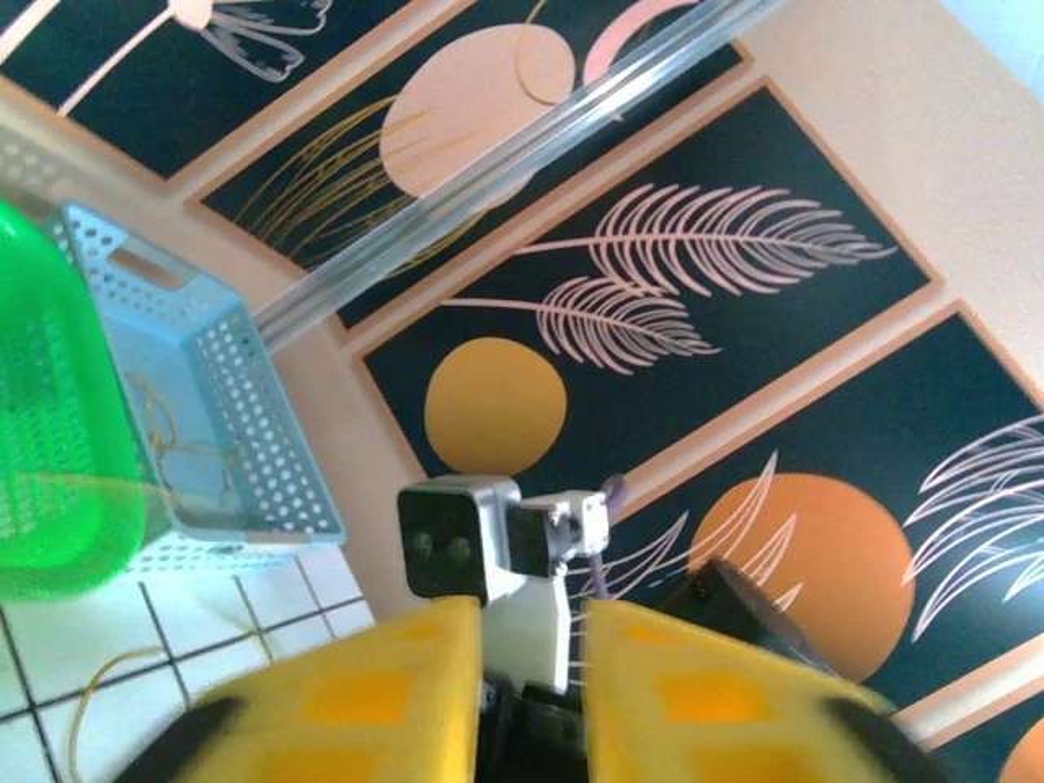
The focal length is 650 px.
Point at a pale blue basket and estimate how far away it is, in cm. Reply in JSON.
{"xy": [245, 498], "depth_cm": 60.5}
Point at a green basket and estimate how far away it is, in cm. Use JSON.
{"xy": [70, 473], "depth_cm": 35.1}
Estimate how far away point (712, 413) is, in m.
0.736
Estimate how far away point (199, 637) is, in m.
0.469
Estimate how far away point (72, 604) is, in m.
0.393
